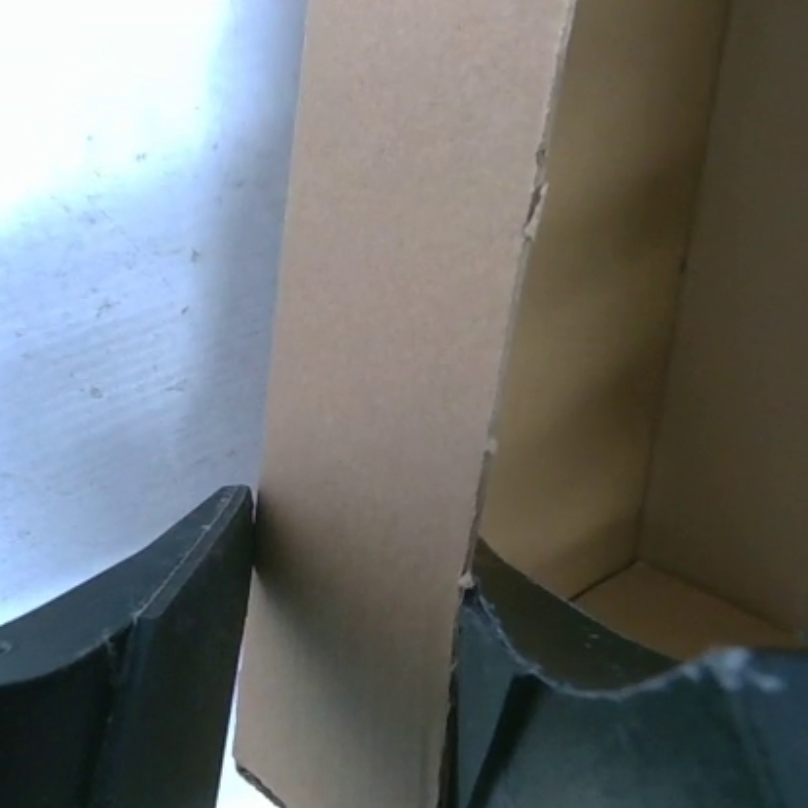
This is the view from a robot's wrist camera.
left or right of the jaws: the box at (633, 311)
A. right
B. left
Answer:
A
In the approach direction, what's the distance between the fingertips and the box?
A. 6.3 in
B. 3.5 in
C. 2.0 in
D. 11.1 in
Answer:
B
